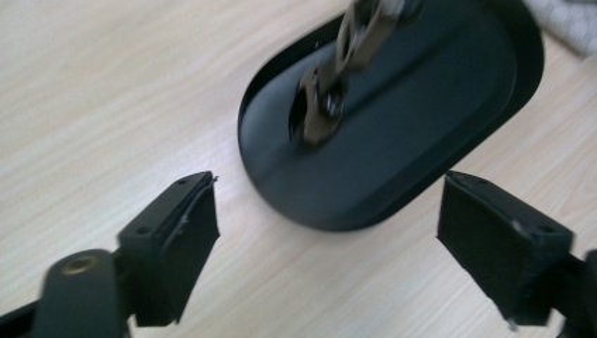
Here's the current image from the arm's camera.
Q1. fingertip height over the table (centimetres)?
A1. The tips are 13.6 cm up.

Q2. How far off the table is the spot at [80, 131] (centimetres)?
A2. Its height is 0.0 cm.

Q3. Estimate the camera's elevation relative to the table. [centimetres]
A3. It's 24.7 cm up.

